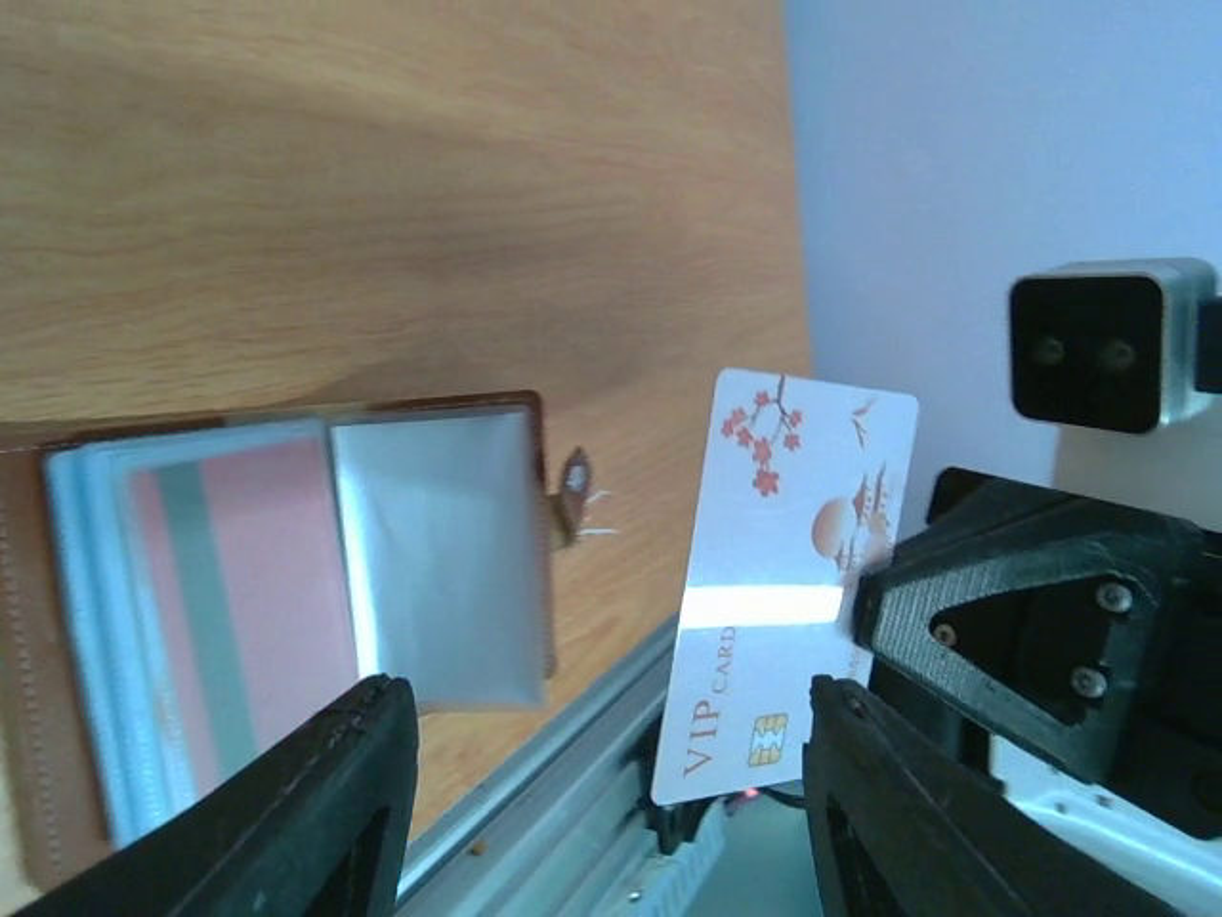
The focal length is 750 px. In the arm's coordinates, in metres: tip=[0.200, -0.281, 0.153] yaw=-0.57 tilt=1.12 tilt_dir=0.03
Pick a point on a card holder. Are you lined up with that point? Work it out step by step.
Card holder: pixel (58, 793)
Where the gripper would land if lowered vertically: (88, 623)
Error right in the picture ≈ 0.000 m
Error up in the picture ≈ -0.038 m
Picture right, in the arm's axes = (cos(yaw), sin(yaw)) = (cos(-0.57), sin(-0.57)) = (0.842, -0.540)
Picture up, in the arm's axes = (-sin(yaw), cos(yaw)) = (0.540, 0.842)
Move = error right × picture right + error up × picture up = 0.000 × (0.842, -0.540) + (-0.038) × (0.540, 0.842) = (-0.021, -0.032) m
New position = tip + move = (0.200, -0.281) + (-0.021, -0.032) = (0.179, -0.313) m
Distance to move = √((-0.021)² + (-0.032)²) = 0.038 m
Lined up (within 0.02 m)? 0.038 ≥ 0.02, so no
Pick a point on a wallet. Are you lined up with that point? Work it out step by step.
Wallet: pixel (409, 535)
Where the gripper would land if lowered vertically: (88, 623)
Error right in the picture ≈ 0.078 m
Error up in the picture ≈ 0.019 m
Picture right, in the arm's axes = (cos(yaw), sin(yaw)) = (cos(-0.57), sin(-0.57)) = (0.842, -0.540)
Picture up, in the arm's axes = (-sin(yaw), cos(yaw)) = (0.540, 0.842)
Move = error right × picture right + error up × picture up = 0.078 × (0.842, -0.540) + 0.019 × (0.540, 0.842) = (0.076, -0.026) m
New position = tip + move = (0.200, -0.281) + (0.076, -0.026) = (0.276, -0.307) m
Distance to move = √(0.076² + (-0.026)²) = 0.080 m
Lined up (within 0.02 m)? 0.080 ≥ 0.02, so no
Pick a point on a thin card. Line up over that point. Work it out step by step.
Thin card: pixel (804, 476)
Where the gripper would land if lowered vertically: (88, 623)
Error right in the picture ≈ 0.062 m
Error up in the picture ≈ 0.034 m
Picture right, in the arm's axes = (cos(yaw), sin(yaw)) = (cos(-0.57), sin(-0.57)) = (0.842, -0.540)
Picture up, in the arm's axes = (-sin(yaw), cos(yaw)) = (0.540, 0.842)
Move = error right × picture right + error up × picture up = 0.062 × (0.842, -0.540) + 0.034 × (0.540, 0.842) = (0.071, -0.005) m
New position = tip + move = (0.200, -0.281) + (0.071, -0.005) = (0.271, -0.286) m
Distance to move = √(0.071² + (-0.005)²) = 0.071 m
Lined up to begin with (within 0.02 m)? 0.071 ≥ 0.02, so no
